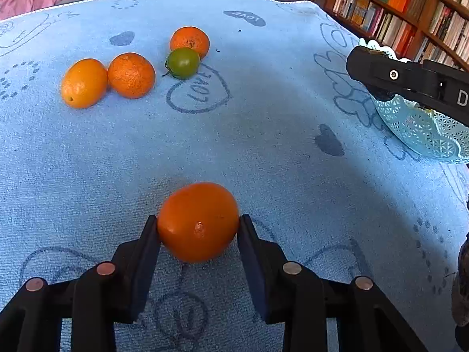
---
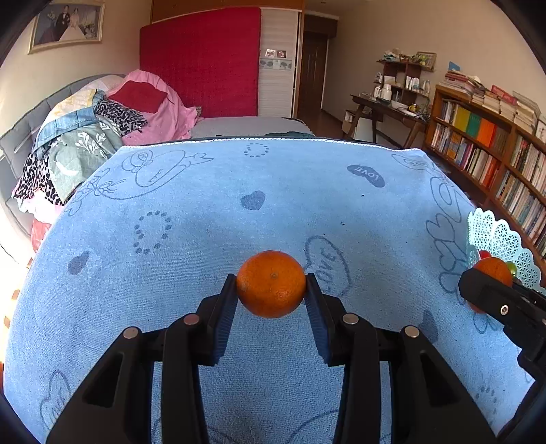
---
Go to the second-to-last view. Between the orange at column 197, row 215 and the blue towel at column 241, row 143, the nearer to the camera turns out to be the orange.
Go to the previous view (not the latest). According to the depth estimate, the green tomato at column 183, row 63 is 21 centimetres from the camera.
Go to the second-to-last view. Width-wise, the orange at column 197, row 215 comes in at 4 centimetres.
